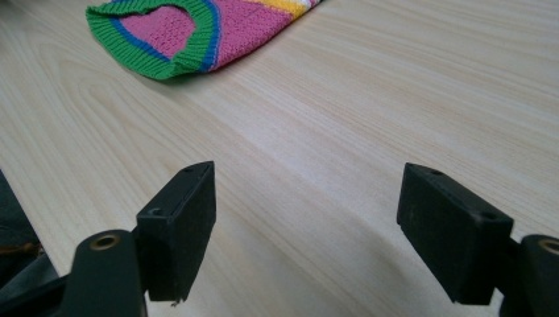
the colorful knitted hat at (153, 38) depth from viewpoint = 8.5 inches
